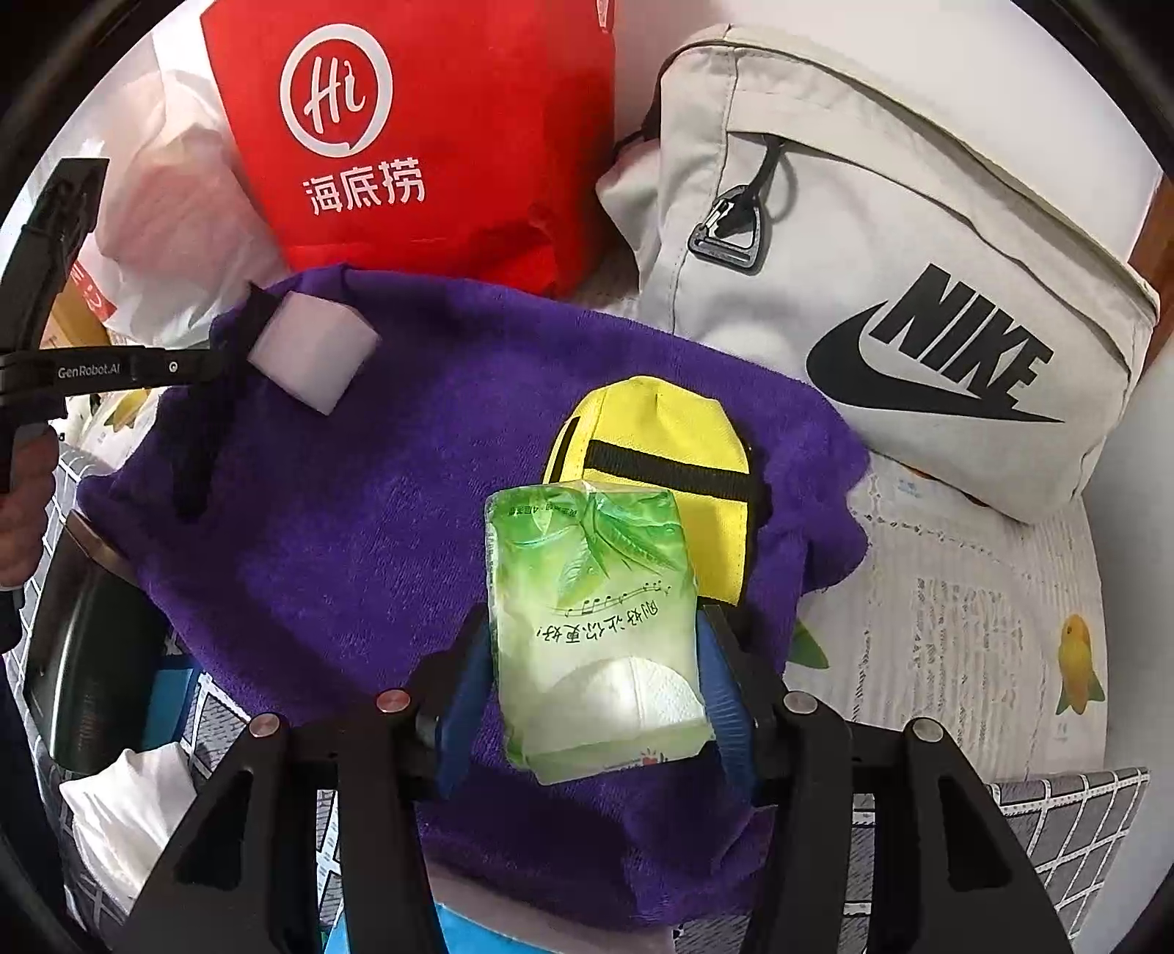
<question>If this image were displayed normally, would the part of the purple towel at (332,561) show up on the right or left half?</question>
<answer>Left</answer>
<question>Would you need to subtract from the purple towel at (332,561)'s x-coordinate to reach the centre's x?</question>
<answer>No</answer>
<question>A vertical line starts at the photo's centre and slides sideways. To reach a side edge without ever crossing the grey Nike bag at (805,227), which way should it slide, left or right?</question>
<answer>Left</answer>
